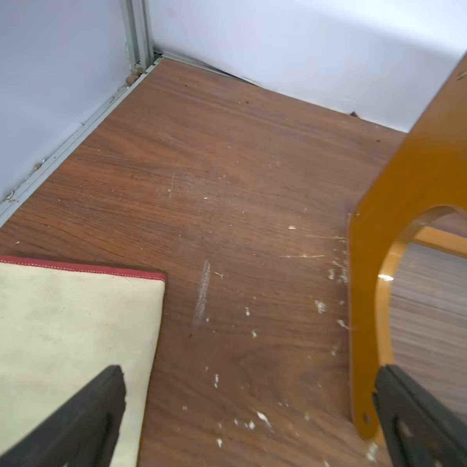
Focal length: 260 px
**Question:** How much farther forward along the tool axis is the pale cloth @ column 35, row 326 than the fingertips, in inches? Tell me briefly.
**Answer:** 2.6 inches forward.

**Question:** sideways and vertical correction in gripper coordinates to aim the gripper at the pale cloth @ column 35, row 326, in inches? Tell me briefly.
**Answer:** Move 5.6 inches left and 1.8 inches down.

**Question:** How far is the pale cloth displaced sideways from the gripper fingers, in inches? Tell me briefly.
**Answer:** For the pale cloth: 5.6 inches left.

